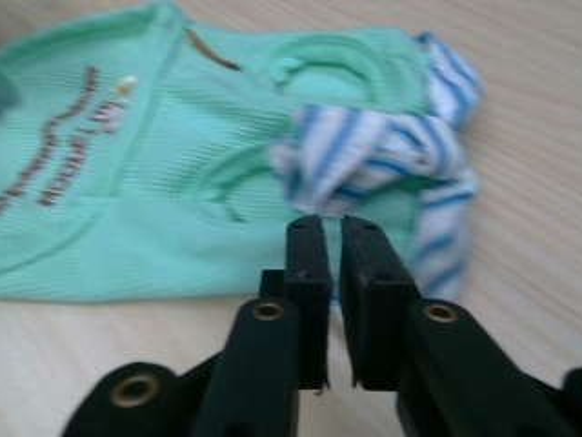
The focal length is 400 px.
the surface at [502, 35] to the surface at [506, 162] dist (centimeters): 9
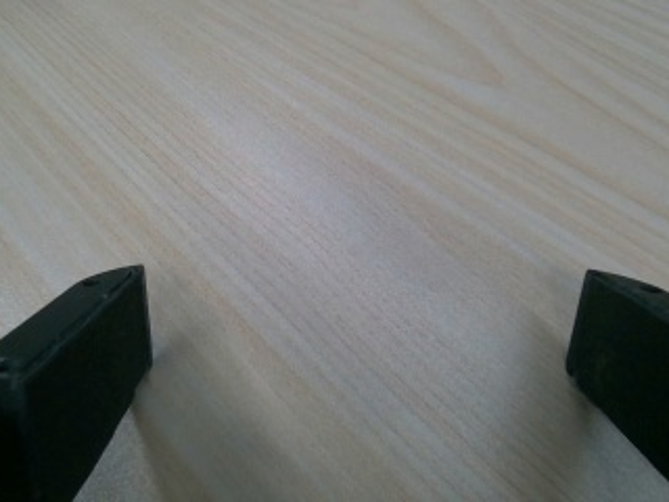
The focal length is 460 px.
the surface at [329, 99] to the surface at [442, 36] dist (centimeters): 5
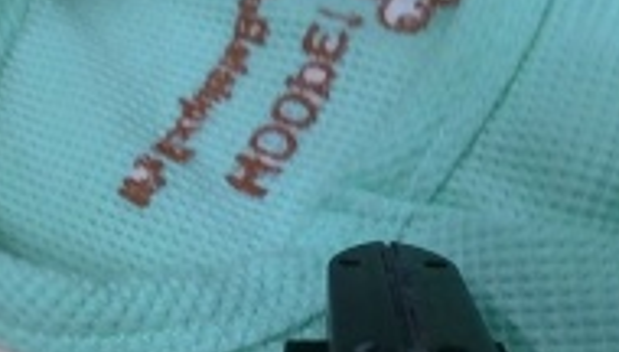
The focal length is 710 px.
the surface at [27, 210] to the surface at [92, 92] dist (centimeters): 3
